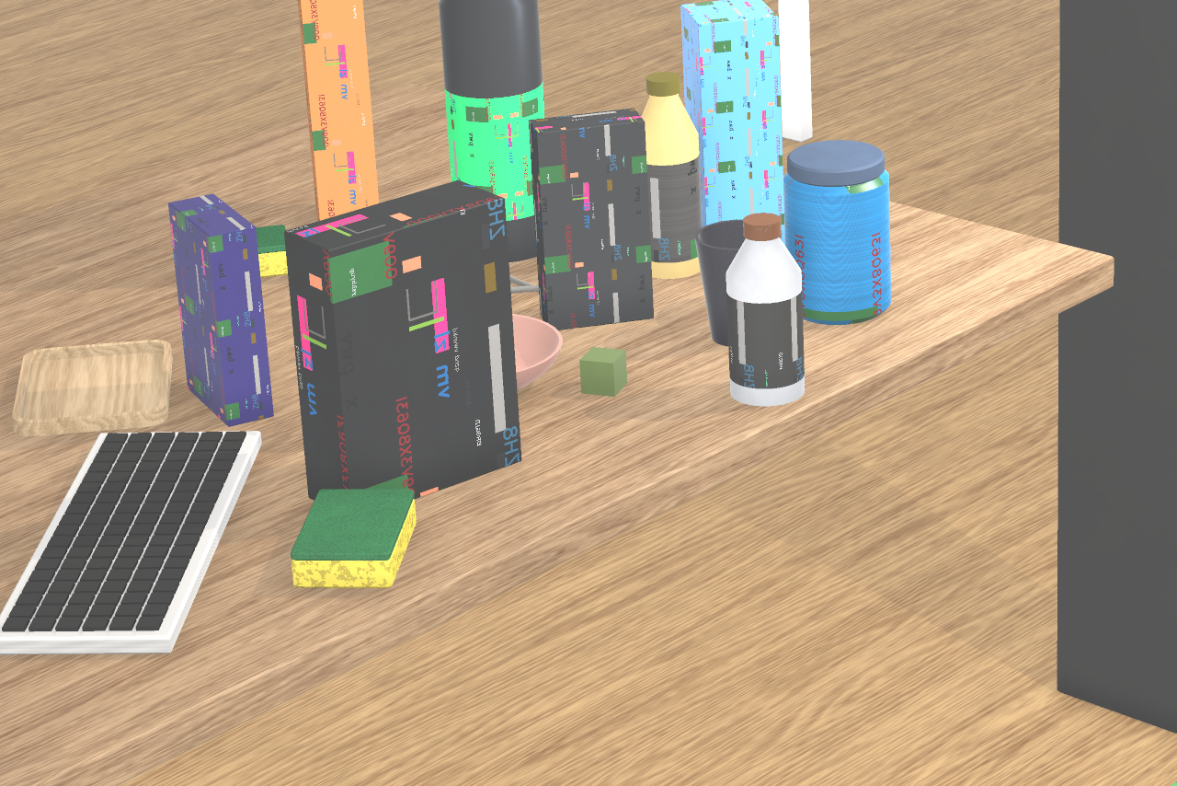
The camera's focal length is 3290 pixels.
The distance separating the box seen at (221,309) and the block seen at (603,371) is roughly 0.31 metres.
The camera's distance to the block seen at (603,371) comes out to 2.66 metres.
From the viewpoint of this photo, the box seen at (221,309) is 2.61 metres away.
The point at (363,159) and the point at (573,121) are 0.23 metres apart.
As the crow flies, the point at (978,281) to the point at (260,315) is 0.65 metres.
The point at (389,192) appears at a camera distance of 3.16 metres.
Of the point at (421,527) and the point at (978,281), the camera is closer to the point at (421,527).
